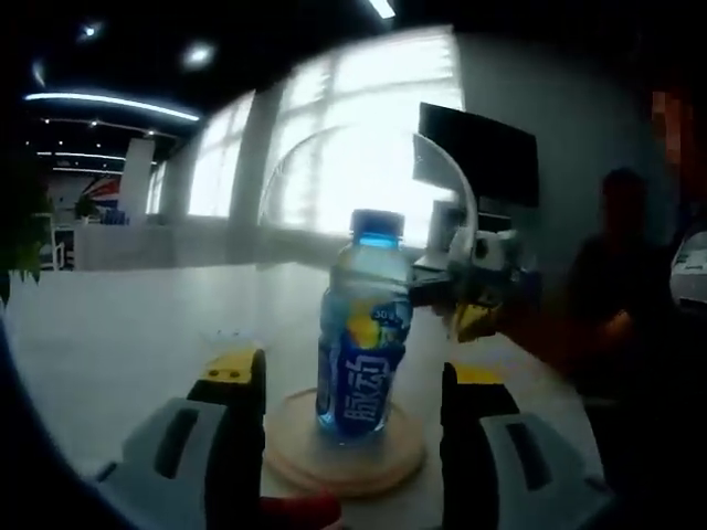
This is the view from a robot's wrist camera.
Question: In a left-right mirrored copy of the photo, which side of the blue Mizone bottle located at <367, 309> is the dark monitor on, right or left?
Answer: left

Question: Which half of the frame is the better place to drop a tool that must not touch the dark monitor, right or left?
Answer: left

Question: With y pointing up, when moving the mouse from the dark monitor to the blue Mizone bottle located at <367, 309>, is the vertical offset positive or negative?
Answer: negative

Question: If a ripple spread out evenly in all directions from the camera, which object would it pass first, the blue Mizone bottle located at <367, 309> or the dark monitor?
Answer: the blue Mizone bottle

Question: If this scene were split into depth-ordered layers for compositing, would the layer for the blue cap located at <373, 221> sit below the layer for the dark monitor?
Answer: no

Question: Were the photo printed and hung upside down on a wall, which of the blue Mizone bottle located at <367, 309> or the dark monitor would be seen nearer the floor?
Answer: the dark monitor

